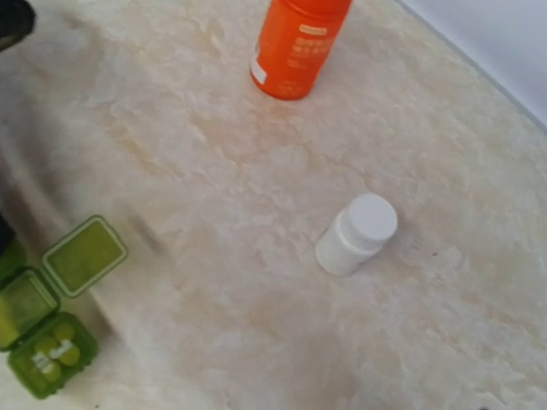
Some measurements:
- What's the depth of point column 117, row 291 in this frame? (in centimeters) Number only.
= 26.8
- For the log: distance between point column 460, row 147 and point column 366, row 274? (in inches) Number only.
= 6.3
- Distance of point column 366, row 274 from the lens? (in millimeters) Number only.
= 315
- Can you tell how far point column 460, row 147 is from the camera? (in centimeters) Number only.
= 39.6
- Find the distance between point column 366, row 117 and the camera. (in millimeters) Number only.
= 382
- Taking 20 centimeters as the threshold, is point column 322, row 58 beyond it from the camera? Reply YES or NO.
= YES
